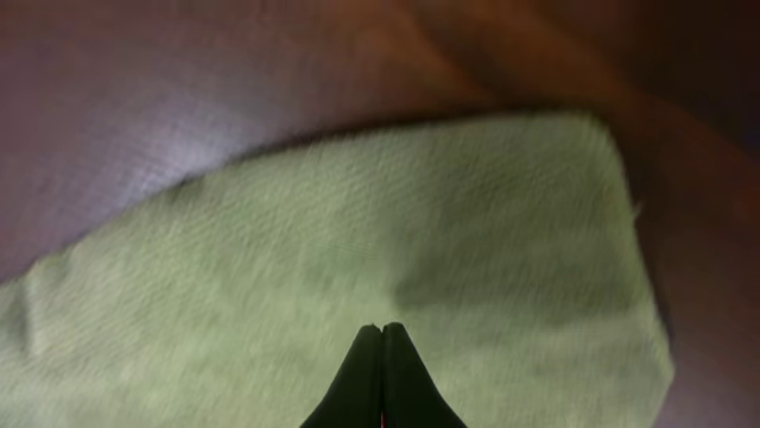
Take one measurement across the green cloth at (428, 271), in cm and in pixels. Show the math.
Real size ≈ 18.1 cm
Opposite edges: (30, 271), (644, 271)
Apparent size = 644 - 30 = 614 px
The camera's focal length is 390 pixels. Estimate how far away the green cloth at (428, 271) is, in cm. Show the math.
Depth = focal length × real size / apparent size = 390 × 18.1 / 614 = 11.5 cm
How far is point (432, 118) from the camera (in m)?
0.097
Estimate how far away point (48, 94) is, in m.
0.099
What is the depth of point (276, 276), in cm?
11.2
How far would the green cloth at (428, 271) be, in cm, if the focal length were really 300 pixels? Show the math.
Depth = focal length × real size / apparent size = 300 × 18.1 / 614 = 8.8 cm
